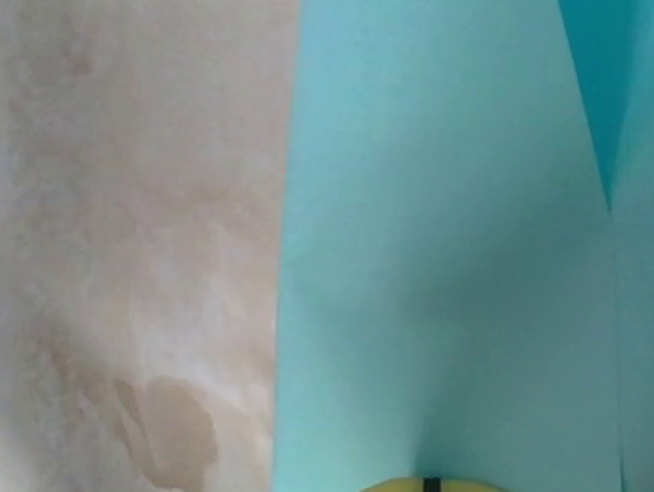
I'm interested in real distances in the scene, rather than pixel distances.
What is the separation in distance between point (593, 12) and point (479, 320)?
0.114 ft

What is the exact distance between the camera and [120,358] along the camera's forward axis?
164 mm

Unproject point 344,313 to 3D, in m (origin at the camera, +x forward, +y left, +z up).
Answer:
(0.098, -0.003, -0.009)

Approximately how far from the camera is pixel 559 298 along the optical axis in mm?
73

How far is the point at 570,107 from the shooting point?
0.068 m

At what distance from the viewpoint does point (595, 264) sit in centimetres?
6.9

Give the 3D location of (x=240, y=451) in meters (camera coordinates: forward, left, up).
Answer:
(0.133, 0.015, -0.036)

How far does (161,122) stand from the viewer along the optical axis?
0.445 ft

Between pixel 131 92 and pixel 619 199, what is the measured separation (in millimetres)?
102

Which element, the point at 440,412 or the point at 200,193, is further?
the point at 200,193

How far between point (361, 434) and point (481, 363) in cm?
2.4

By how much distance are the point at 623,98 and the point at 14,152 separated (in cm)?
16.6

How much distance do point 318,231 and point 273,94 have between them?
0.89 inches

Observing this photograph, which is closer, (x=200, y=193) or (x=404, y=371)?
(x=404, y=371)

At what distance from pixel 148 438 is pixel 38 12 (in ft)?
0.312

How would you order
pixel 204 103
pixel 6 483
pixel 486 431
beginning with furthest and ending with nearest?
pixel 6 483 → pixel 204 103 → pixel 486 431

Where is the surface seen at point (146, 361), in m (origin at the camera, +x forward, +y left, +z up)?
(0.155, 0.036, -0.023)

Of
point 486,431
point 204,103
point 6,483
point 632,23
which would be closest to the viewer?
point 632,23

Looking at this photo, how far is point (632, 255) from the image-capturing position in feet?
0.216

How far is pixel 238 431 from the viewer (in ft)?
0.432

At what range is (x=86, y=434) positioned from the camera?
0.185 m

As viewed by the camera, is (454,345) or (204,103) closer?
(454,345)

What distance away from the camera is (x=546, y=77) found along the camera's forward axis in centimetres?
7.0
